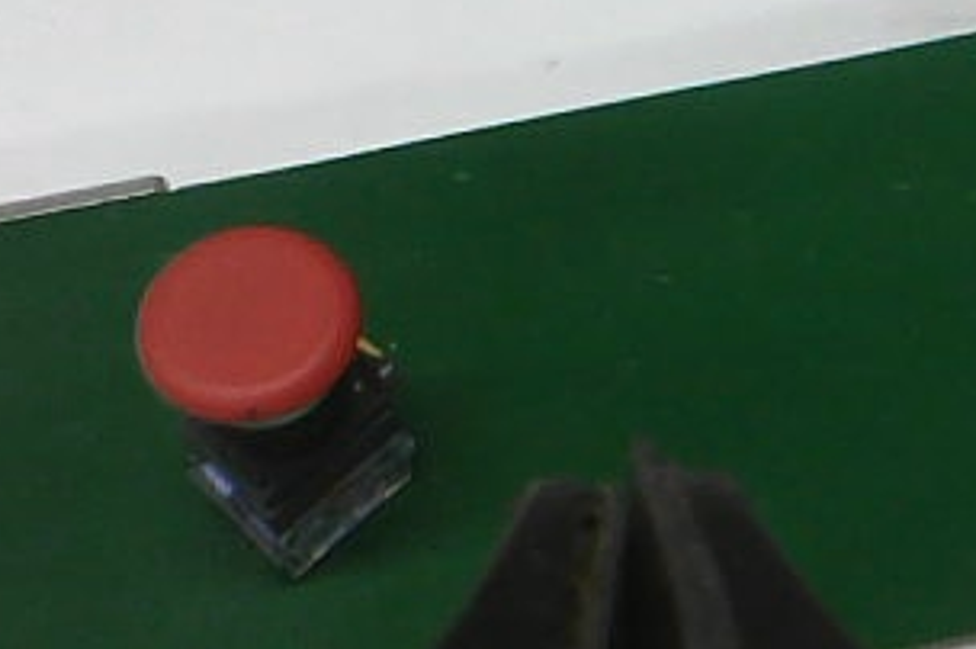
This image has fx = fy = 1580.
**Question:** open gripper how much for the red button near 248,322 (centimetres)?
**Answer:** 3.8 centimetres

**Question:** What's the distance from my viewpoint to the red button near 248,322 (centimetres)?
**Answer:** 27.7 centimetres

